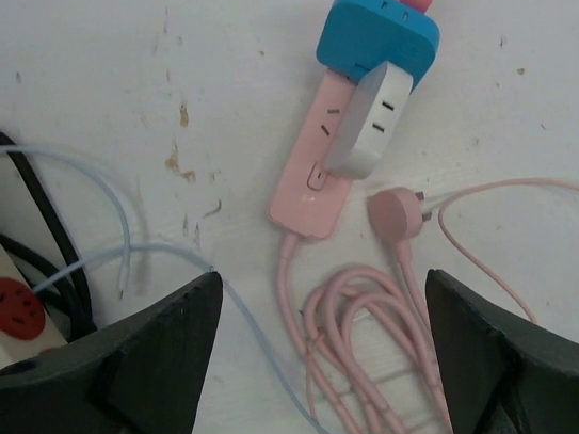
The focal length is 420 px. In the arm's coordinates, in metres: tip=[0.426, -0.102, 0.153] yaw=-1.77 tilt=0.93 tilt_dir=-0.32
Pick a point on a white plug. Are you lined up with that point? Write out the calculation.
White plug: pixel (380, 97)
Spot straight below the gripper: (299, 259)
Offset right in the image ~ 0.035 m
Offset up in the image ~ 0.087 m
Image right, in the arm's axes = (cos(yaw), sin(yaw)) = (cos(-1.77), sin(-1.77)) = (-0.198, -0.980)
Image up, in the arm's axes = (-sin(yaw), cos(yaw)) = (0.980, -0.198)
Move = offset right * image right + offset up * image up = 0.035 * (-0.198, -0.980) + 0.087 * (0.980, -0.198) = (0.078, -0.052) m
Target = tip + move = (0.426, -0.102) + (0.078, -0.052) = (0.504, -0.154) m
Length of the move = sqrt(0.078**2 + (-0.052)**2) = 0.094 m
Lined up (within 0.02 m)? 0.094 >= 0.02, so no
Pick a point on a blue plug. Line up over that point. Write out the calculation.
Blue plug: pixel (373, 29)
Spot straight below the gripper: (299, 259)
Offset right in the image ~ 0.034 m
Offset up in the image ~ 0.127 m
Image right, in the arm's axes = (cos(yaw), sin(yaw)) = (cos(-1.77), sin(-1.77)) = (-0.198, -0.980)
Image up, in the arm's axes = (-sin(yaw), cos(yaw)) = (0.980, -0.198)
Move = offset right * image right + offset up * image up = 0.034 * (-0.198, -0.980) + 0.127 * (0.980, -0.198) = (0.118, -0.058) m
Target = tip + move = (0.426, -0.102) + (0.118, -0.058) = (0.544, -0.160) m
Length of the move = sqrt(0.118**2 + (-0.058)**2) = 0.131 m
Lined up to begin with (within 0.02 m)? 0.131 >= 0.02, so no
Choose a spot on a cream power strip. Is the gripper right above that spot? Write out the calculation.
Cream power strip: pixel (29, 333)
Spot straight below the gripper: (299, 259)
Offset right in the image ~ -0.140 m
Offset up in the image ~ -0.035 m
Image right, in the arm's axes = (cos(yaw), sin(yaw)) = (cos(-1.77), sin(-1.77)) = (-0.198, -0.980)
Image up, in the arm's axes = (-sin(yaw), cos(yaw)) = (0.980, -0.198)
Move = offset right * image right + offset up * image up = -0.140 * (-0.198, -0.980) + (-0.035) * (0.980, -0.198) = (-0.007, 0.144) m
Target = tip + move = (0.426, -0.102) + (-0.007, 0.144) = (0.419, 0.042) m
Length of the move = sqrt((-0.007)**2 + 0.144**2) = 0.144 m
Lined up (within 0.02 m)? 0.144 >= 0.02, so no
